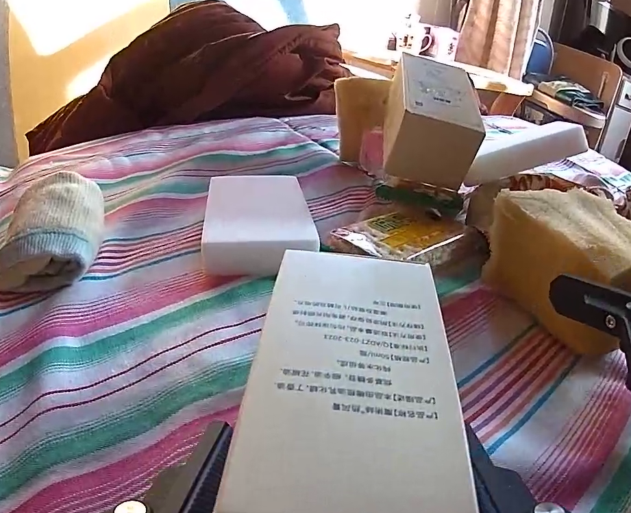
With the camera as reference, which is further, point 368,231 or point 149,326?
point 368,231

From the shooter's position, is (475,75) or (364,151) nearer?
(364,151)

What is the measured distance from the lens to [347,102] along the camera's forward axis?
0.333m

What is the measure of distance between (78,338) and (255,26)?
45.8cm

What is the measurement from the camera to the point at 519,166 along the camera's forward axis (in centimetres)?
26.1

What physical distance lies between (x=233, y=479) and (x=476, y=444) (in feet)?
0.189

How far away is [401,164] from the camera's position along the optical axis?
0.255 m

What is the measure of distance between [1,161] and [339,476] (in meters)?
0.998

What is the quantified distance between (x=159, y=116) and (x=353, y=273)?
1.355 ft

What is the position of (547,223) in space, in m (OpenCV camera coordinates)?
(0.109, -0.019, 0.178)

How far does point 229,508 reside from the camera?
0.219 feet

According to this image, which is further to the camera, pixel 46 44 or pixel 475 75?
pixel 475 75

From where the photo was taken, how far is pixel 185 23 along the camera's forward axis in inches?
18.32

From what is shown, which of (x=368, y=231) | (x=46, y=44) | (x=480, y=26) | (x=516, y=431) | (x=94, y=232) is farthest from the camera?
(x=480, y=26)

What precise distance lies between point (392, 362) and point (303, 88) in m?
0.443

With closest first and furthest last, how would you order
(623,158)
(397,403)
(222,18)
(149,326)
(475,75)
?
(397,403) → (149,326) → (222,18) → (475,75) → (623,158)

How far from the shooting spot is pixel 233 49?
412mm

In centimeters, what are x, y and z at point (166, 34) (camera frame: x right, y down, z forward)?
(-19.0, -28.7, 46.0)

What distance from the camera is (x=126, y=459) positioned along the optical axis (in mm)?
118

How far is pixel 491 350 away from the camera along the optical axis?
183 mm

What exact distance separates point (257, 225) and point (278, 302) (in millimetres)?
106

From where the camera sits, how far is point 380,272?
13.2cm

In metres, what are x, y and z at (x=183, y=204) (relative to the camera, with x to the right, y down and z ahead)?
(-0.091, -0.038, 0.281)
